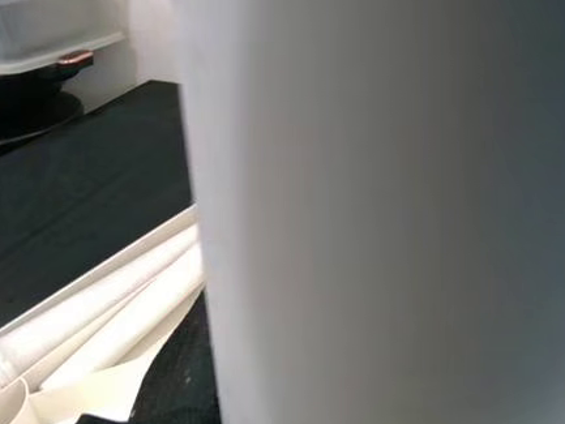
Compare the depth of the point at 43,249 and the leg at pixel 444,188. Which is farther?
The point at 43,249
What's the distance from my viewpoint to the point at 146,230? Roughly is fine.
About 54cm
Estimate the camera's range to the point at 26,252. Roughly is fine.
About 53cm
Of the point at 466,206 and the point at 30,377, which has the smaller depth?
The point at 466,206
